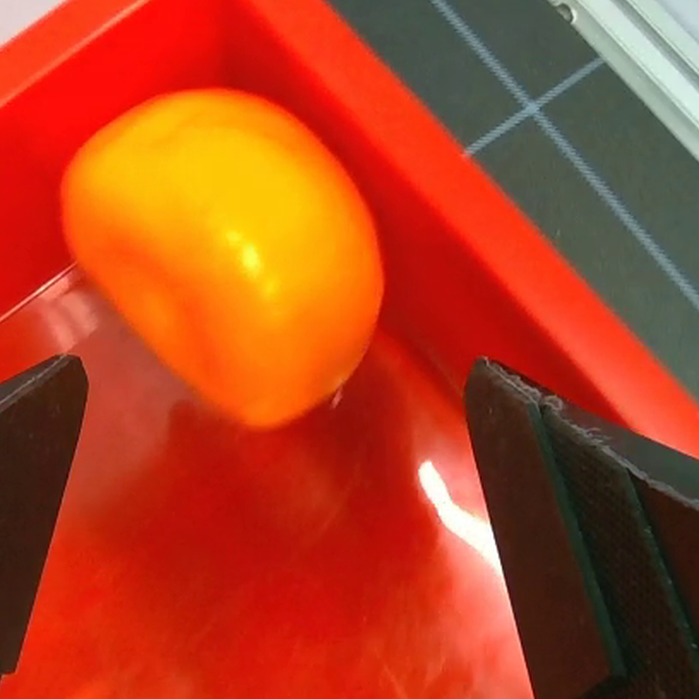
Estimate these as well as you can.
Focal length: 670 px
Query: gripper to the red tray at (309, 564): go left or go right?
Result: Right!
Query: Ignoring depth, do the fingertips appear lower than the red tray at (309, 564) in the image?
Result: No.
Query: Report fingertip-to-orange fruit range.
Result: That's about 4 centimetres.
